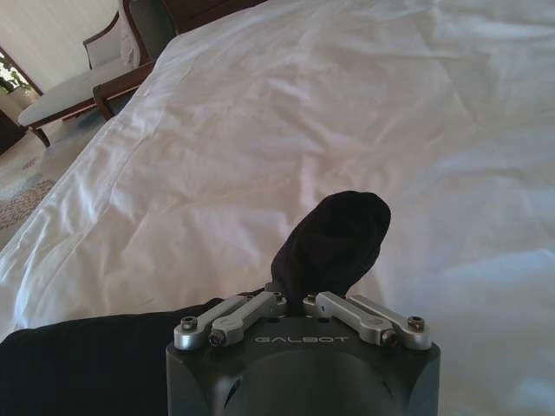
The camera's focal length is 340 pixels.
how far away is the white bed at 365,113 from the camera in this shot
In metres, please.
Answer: 0.558 m
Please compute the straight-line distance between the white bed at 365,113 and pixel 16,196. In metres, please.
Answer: 3.368 m
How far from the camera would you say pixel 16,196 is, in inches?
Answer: 115.6 in
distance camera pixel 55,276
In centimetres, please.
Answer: 53.4 cm
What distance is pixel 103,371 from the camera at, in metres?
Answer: 0.335 m
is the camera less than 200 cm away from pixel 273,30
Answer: yes
